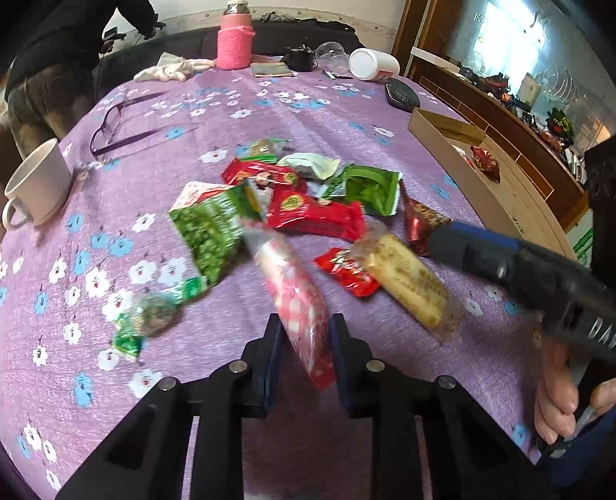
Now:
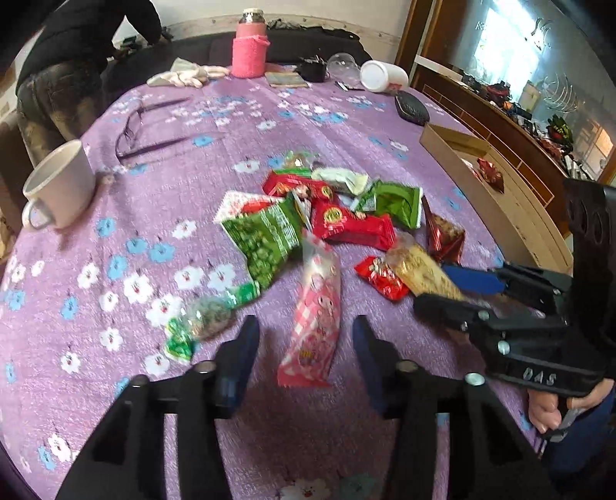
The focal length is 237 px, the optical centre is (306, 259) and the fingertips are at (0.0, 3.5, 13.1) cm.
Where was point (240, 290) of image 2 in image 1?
[186, 284]
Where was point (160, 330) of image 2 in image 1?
[113, 325]
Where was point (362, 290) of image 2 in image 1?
[324, 286]
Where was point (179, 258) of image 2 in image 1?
[135, 252]
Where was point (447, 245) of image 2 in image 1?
[427, 235]
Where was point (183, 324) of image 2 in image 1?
[128, 320]
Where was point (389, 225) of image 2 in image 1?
[359, 212]
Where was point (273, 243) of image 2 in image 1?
[220, 234]
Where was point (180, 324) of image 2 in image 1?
[126, 319]
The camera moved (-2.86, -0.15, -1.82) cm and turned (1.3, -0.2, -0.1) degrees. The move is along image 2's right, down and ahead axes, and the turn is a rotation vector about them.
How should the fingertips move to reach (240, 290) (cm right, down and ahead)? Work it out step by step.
Same point in image 1: (186, 284)
Lens distortion: too large to triangulate
Depth ≈ 14.4 cm
Right of the camera = (x - centre x) × depth / focal length = (240 - 306) × 14.4 / 237 = -4.0 cm
Down from the camera = (y - centre y) × depth / focal length = (290 - 259) × 14.4 / 237 = 1.9 cm
From the fingertips = (right, down, depth) - fingertips = (-4.0, 1.9, 14.4) - (0.0, 3.5, 13.1) = (-4.0, -1.6, 1.3) cm
Is that point where the fingertips would close? no
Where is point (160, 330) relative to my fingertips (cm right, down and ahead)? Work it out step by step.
Same point in image 1: (113, 325)
Lens distortion: too large to triangulate
Depth ≈ 12.7 cm
Right of the camera ≈ -9.4 cm
Down from the camera ≈ 4.6 cm
From the fingertips = (right, down, depth) - fingertips = (-9.4, 4.6, 12.7) - (0.0, 3.5, 13.1) = (-9.4, 1.1, -0.4) cm
Is that point where the fingertips would close? no
